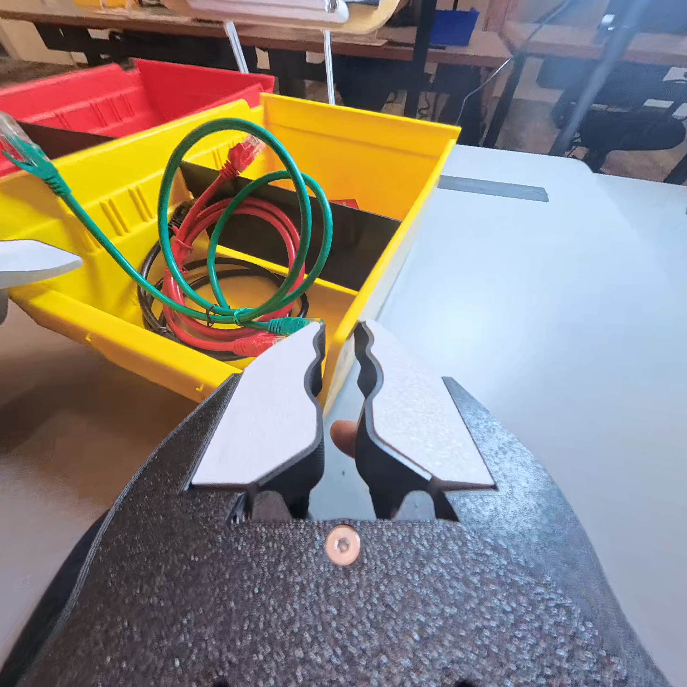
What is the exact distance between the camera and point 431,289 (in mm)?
283

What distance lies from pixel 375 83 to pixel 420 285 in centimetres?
159.5

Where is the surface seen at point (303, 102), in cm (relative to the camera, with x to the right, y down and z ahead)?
(-4.0, -24.2, 29.0)

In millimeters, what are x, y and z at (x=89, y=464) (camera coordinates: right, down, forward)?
(-154, 73, 175)

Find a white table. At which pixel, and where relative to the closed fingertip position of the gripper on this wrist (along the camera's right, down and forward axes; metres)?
(520,297), offset (0.173, -0.036, 0.136)

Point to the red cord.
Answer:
(260, 208)

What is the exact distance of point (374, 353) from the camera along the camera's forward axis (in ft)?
0.342

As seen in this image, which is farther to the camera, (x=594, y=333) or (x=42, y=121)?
(x=42, y=121)

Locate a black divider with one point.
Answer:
(338, 238)

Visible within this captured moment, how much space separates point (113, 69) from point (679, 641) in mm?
706

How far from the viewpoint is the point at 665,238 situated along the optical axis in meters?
0.384

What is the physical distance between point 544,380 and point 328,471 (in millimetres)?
177

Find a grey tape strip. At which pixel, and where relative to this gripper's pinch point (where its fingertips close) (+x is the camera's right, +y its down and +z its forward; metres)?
[490, 191], offset (0.212, -0.210, 0.270)

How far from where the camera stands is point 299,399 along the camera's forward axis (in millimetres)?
85

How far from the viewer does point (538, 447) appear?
7.50 inches

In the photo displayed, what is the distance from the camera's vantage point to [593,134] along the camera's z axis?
1581mm

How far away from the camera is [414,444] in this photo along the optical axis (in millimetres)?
72

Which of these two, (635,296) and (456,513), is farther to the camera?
(635,296)

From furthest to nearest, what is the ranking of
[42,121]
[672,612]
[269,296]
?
1. [42,121]
2. [269,296]
3. [672,612]

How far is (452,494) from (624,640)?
2.9cm

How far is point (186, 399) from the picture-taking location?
0.203 meters
